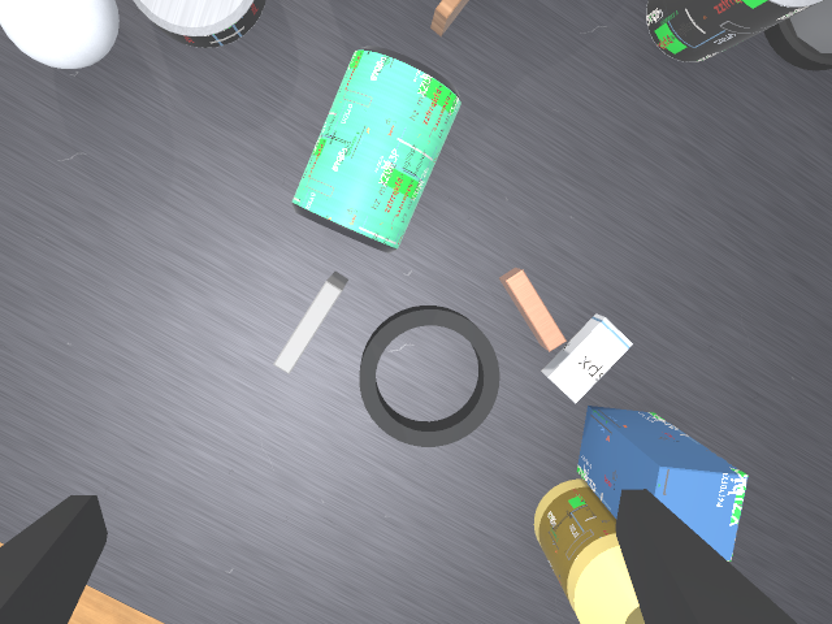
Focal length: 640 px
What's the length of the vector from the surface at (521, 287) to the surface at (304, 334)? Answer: 155 mm
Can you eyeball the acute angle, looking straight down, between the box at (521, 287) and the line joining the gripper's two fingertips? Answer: 58 deg
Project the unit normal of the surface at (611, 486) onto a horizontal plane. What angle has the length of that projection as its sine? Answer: 90 deg
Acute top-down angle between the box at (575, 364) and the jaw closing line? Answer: 46 deg
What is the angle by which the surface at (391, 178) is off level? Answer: 26 deg
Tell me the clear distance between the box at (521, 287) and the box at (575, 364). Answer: 10 mm
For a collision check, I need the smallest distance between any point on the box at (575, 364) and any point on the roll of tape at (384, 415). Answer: 35 mm
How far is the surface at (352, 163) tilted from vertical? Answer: 76 deg
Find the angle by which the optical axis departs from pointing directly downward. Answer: 8 deg
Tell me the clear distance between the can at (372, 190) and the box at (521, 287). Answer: 77 mm
